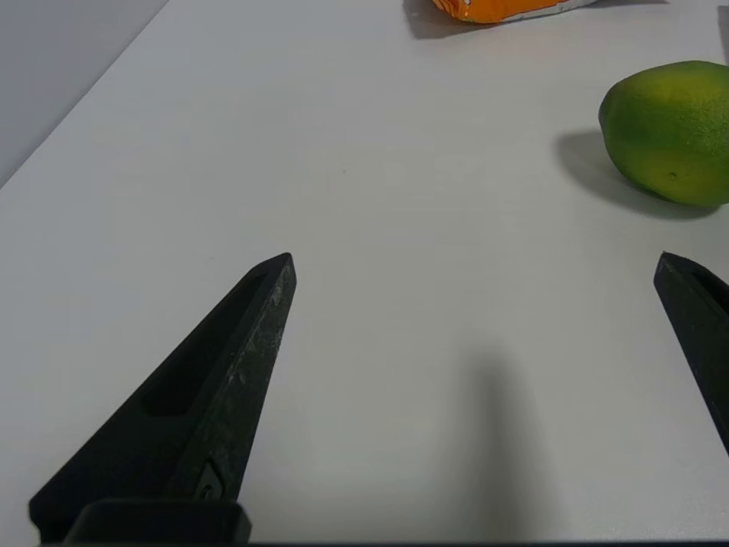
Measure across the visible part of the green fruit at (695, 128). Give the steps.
True size ≈ 8.1 cm
Endpoints: (678, 62), (715, 207)
Size in the image = √((715 - 678)² + (207 - 62)²) = 150 px
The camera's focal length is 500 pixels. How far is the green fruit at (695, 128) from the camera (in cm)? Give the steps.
Distance = focal length · true size / size in the image = 500 · 8.1 / 150 = 27.0 cm
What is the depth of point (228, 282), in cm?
27.4
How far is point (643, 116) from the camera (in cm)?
26.5
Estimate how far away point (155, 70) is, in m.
0.427
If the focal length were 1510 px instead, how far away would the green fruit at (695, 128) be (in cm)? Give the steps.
Distance = focal length · true size / size in the image = 1510 · 8.1 / 150 = 81.5 cm
